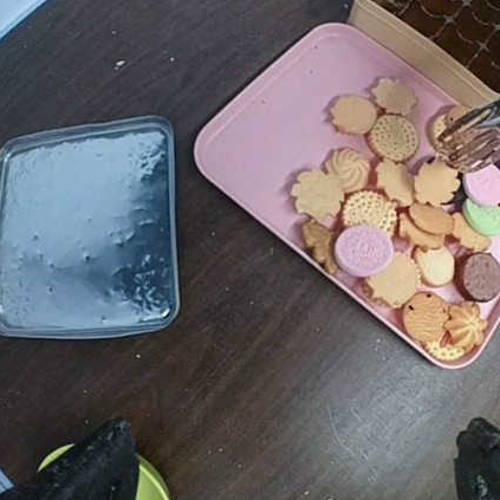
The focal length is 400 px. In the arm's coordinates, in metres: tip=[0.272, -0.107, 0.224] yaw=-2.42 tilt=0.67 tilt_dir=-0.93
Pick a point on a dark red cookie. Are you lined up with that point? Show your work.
Dark red cookie: pixel (478, 270)
Where the gripper would land if lowered straight down: (279, 374)
Gap right in the image ≈ 0.168 m
Gap up in the image ≈ 0.082 m
Image right, in the arm's axes = (cos(yaw), sin(yaw)) = (cos(-2.42), sin(-2.42)) = (-0.751, -0.661)
Image up, in the arm's axes = (-sin(yaw), cos(yaw)) = (0.661, -0.751)
Move = gap right · image right + gap up · image up = 0.168 · (-0.751, -0.661) + 0.082 · (0.661, -0.751) = (-0.072, -0.173) m
Goal = tip + move = (0.272, -0.107) + (-0.072, -0.173) = (0.200, -0.280) m
Length of the move = √((-0.072)² + (-0.173)²) = 0.187 m
Lined up (within 0.02 m)? 0.187 ≥ 0.02, so no
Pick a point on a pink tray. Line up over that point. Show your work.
Pink tray: pixel (273, 134)
Where the gripper would land if lowered straight down: (279, 374)
Gap right in the image ≈ -0.008 m
Gap up in the image ≈ 0.204 m
Image right, in the arm's axes = (cos(yaw), sin(yaw)) = (cos(-2.42), sin(-2.42)) = (-0.751, -0.661)
Image up, in the arm's axes = (-sin(yaw), cos(yaw)) = (0.661, -0.751)
Move = gap right · image right + gap up · image up = -0.008 · (-0.751, -0.661) + 0.204 · (0.661, -0.751) = (0.141, -0.148) m
Goal = tip + move = (0.272, -0.107) + (0.141, -0.148) = (0.413, -0.255) m
Length of the move = √(0.141² + (-0.148)²) = 0.204 m
Lined up already (within 0.02 m)? 0.204 ≥ 0.02, so no
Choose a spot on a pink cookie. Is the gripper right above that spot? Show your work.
Pink cookie: pixel (362, 246)
Where the gripper would land if lowered straight down: (279, 374)
Gap right in the image ≈ 0.062 m
Gap up in the image ≈ 0.099 m
Image right, in the arm's axes = (cos(yaw), sin(yaw)) = (cos(-2.42), sin(-2.42)) = (-0.751, -0.661)
Image up, in the arm's axes = (-sin(yaw), cos(yaw)) = (0.661, -0.751)
Move = gap right · image right + gap up · image up = 0.062 · (-0.751, -0.661) + 0.099 · (0.661, -0.751) = (0.019, -0.115) m
Goal = tip + move = (0.272, -0.107) + (0.019, -0.115) = (0.291, -0.222) m
Length of the move = √(0.019² + (-0.115)²) = 0.117 m
Lined up (within 0.02 m)? 0.117 ≥ 0.02, so no
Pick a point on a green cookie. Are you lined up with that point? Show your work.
Green cookie: pixel (486, 219)
Where the gripper would land if lowered straight down: (279, 374)
Gap right in the image ≈ 0.182 m
Gap up in the image ≈ 0.128 m
Image right, in the arm's axes = (cos(yaw), sin(yaw)) = (cos(-2.42), sin(-2.42)) = (-0.751, -0.661)
Image up, in the arm's axes = (-sin(yaw), cos(yaw)) = (0.661, -0.751)
Move = gap right · image right + gap up · image up = 0.182 · (-0.751, -0.661) + 0.128 · (0.661, -0.751) = (-0.052, -0.216) m
Goal = tip + move = (0.272, -0.107) + (-0.052, -0.216) = (0.220, -0.323) m
Length of the move = √((-0.052)² + (-0.216)²) = 0.222 m
Lined up (within 0.02 m)? 0.222 ≥ 0.02, so no
